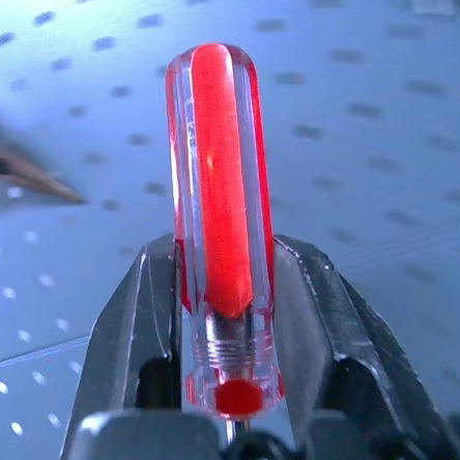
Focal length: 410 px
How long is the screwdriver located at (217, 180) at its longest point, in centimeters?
9.0 cm
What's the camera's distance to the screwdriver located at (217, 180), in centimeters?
9.4 cm
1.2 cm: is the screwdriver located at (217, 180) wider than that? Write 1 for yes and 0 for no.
1
